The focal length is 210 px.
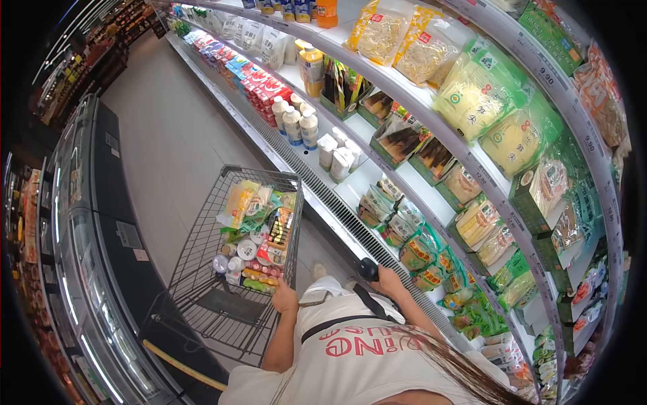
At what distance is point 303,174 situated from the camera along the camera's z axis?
113.2cm

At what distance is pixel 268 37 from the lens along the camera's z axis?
2.411ft

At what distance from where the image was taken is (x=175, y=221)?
1493 mm

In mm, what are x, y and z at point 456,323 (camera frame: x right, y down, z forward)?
(734, 656, 824)

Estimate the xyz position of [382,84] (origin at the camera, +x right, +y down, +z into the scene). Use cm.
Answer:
(14.7, -29.0, 43.3)

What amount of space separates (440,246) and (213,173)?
1.779m

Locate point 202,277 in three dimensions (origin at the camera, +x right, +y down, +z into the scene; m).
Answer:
(-0.567, 0.346, 0.819)

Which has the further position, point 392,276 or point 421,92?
point 392,276

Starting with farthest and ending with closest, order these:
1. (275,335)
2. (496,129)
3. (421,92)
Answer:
(275,335), (421,92), (496,129)

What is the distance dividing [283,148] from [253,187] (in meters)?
0.350

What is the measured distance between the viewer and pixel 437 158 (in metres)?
0.602

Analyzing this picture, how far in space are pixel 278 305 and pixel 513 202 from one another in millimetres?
688

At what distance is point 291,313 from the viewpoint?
1.797 ft

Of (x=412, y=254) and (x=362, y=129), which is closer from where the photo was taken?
(x=362, y=129)

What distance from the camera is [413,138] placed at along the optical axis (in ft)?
1.798

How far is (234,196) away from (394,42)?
0.861 meters

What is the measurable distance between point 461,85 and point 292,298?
706mm

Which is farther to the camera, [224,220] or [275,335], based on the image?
[224,220]

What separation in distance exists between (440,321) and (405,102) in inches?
43.17

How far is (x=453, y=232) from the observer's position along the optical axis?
2.001 ft

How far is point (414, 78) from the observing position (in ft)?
1.247

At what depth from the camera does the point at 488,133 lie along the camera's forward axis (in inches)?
12.60

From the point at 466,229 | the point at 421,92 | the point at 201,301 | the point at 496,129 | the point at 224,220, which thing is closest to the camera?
the point at 496,129
